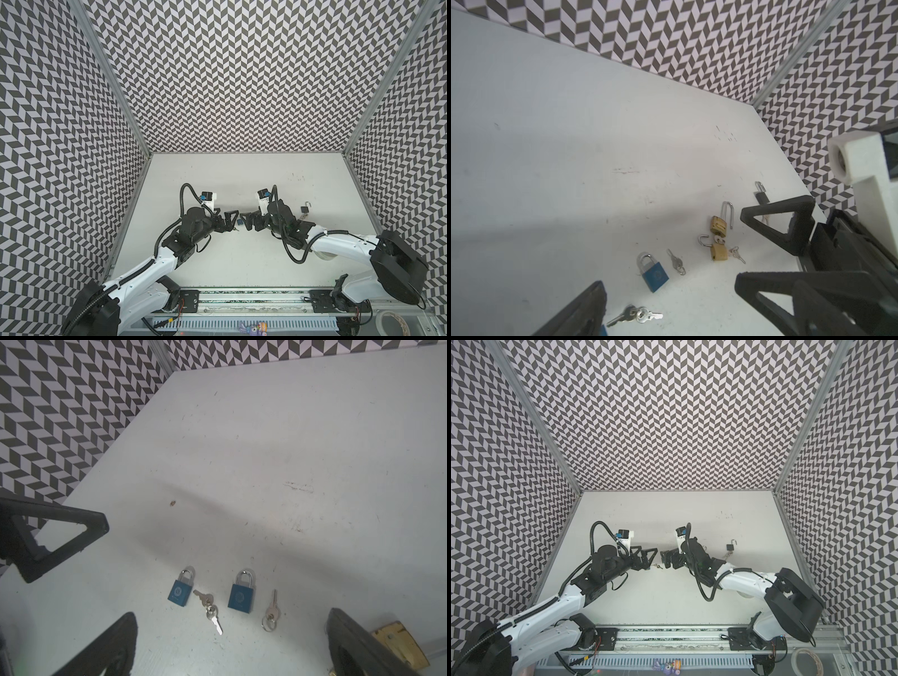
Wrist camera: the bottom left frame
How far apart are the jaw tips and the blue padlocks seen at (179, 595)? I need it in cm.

About 15.4 cm straight-line.

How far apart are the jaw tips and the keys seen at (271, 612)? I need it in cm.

About 11.8 cm straight-line.

